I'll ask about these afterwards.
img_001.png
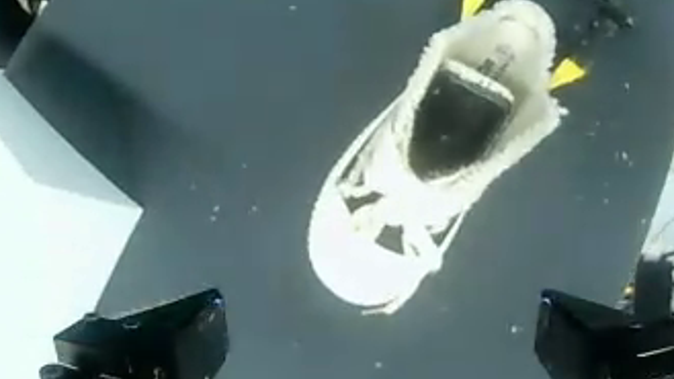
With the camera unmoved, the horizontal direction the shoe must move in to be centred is left.
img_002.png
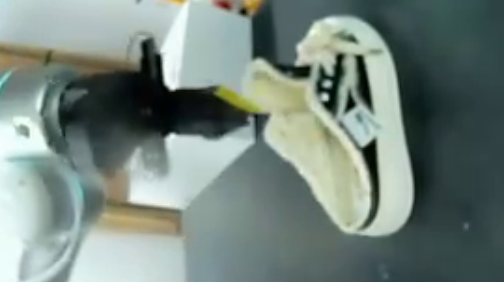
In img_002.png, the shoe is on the right.
